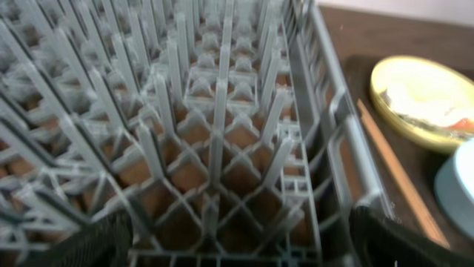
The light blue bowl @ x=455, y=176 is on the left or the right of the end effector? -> Right!
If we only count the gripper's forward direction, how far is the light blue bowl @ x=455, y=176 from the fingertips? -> The light blue bowl @ x=455, y=176 is 13.4 centimeters ahead.
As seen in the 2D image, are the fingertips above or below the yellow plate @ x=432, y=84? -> In the 2D image, the fingertips are below the yellow plate @ x=432, y=84.
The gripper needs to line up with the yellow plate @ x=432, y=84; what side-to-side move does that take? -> Around 31.5 centimeters right.
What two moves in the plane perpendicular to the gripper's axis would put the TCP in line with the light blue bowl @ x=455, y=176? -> Move 22.7 centimeters right and 7.8 centimeters down.
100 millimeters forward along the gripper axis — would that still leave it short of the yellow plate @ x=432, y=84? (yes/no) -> yes
